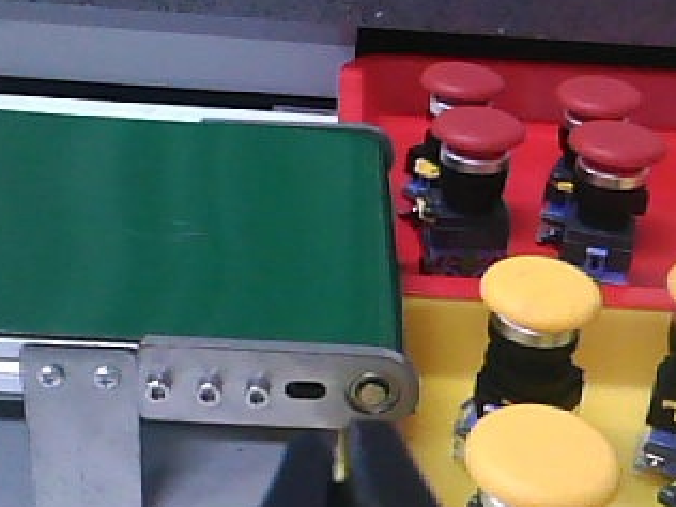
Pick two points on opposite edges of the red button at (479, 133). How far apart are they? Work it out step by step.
Physical span ≈ 3.5 cm
Opposite edges: (435, 133), (523, 133)
Span in the image = 523 − 435 = 88 px
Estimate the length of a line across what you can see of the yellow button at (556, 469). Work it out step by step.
Physical span ≈ 3.6 cm
Opposite edges: (480, 421), (605, 501)
Span in the image = √((605 − 480)² + (501 − 421)²) = 148 px
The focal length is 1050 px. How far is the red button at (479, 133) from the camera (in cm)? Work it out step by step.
Depth = focal length × physical span ÷ span in the image = 1050 × 3.5 ÷ 88 = 41.8 cm
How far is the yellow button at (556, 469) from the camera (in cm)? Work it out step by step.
Depth = focal length × physical span ÷ span in the image = 1050 × 3.6 ÷ 148 = 25.5 cm
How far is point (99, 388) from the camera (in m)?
0.305
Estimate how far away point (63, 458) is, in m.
0.318
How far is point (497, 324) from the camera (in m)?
0.330
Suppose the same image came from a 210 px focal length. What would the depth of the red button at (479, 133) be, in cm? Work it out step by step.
Depth = focal length × physical span ÷ span in the image = 210 × 3.5 ÷ 88 = 8.4 cm
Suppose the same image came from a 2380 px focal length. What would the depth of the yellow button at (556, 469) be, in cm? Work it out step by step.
Depth = focal length × physical span ÷ span in the image = 2380 × 3.6 ÷ 148 = 57.9 cm
